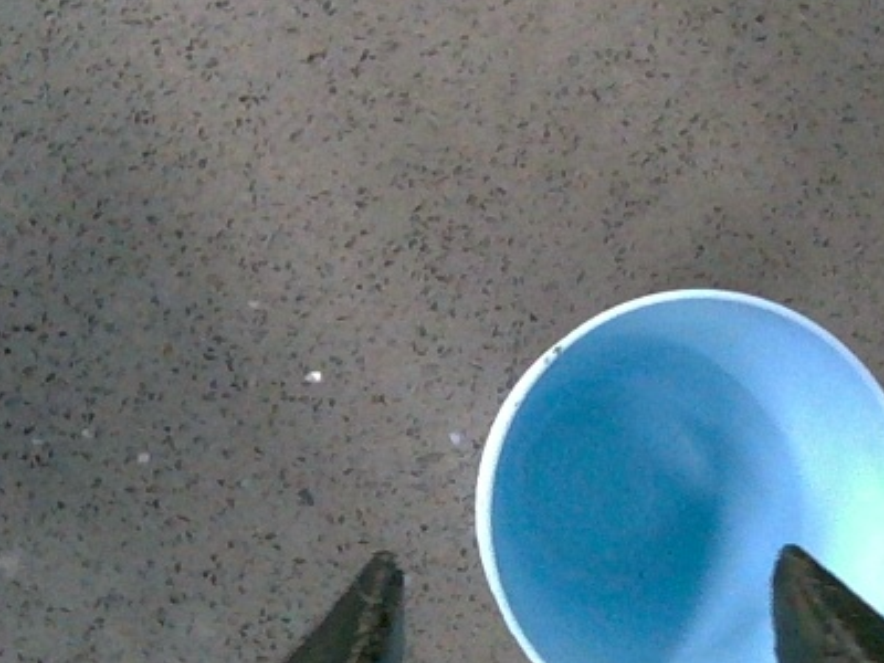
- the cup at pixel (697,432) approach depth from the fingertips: 4.6 in
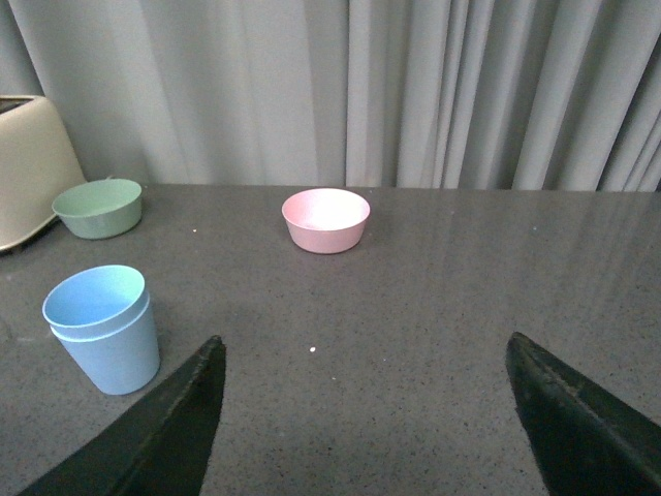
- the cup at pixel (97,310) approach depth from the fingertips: 8.6 in
